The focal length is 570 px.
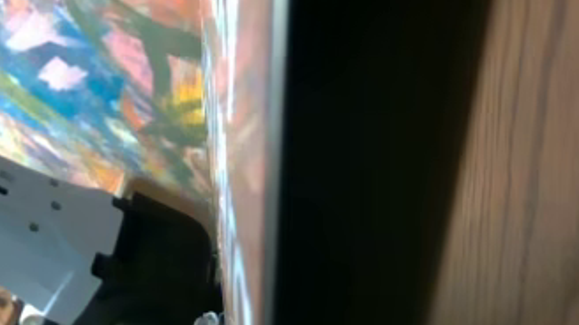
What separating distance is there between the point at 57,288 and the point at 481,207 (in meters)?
0.234

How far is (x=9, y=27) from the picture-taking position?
112.2 centimetres

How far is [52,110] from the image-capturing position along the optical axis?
53.46 inches

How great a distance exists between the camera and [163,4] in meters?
0.979

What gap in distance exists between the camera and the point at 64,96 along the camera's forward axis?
1292 millimetres

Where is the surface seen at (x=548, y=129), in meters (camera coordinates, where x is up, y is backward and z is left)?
(0.017, -0.313, -0.134)

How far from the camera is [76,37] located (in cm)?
110.6

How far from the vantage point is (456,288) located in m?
0.320

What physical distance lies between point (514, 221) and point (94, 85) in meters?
1.092

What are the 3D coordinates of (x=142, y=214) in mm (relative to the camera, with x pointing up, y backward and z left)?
(-30, -322, 85)

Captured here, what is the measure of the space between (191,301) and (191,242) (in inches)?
1.32

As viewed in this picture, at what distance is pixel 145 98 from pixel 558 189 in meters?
1.048

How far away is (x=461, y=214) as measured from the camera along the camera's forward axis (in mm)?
343

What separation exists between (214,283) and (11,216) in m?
0.118

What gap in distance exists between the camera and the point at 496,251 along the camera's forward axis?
30.7cm

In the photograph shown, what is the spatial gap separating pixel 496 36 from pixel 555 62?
0.064m

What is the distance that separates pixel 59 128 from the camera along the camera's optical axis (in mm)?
1425

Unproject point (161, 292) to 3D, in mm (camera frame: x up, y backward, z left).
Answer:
(-71, -311, 71)
